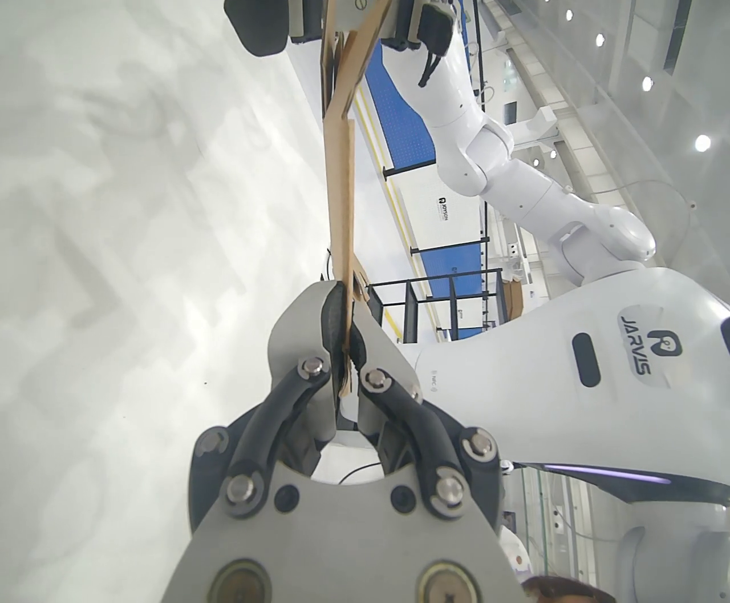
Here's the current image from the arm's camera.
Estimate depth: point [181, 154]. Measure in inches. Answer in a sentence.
The z-distance from the camera to point [181, 154] is 10.8in.
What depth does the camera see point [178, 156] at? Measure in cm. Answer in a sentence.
Looking through the camera, point [178, 156] is about 27.2cm away.
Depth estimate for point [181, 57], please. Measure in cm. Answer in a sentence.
The camera sees point [181, 57] at a depth of 27.6cm.
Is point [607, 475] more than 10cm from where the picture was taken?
yes
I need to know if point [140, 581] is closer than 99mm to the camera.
no
